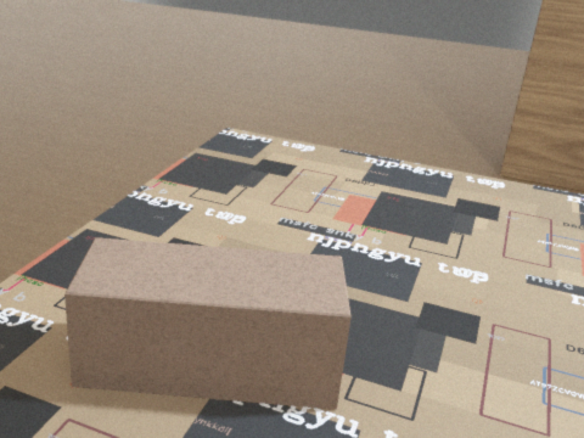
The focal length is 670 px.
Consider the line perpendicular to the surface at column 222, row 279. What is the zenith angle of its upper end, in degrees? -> Roughly 0 degrees
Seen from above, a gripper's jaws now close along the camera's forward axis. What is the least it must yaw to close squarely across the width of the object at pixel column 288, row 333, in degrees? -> Roughly 1 degree
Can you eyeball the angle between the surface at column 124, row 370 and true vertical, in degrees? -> Roughly 0 degrees
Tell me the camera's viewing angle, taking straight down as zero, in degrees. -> Roughly 64 degrees
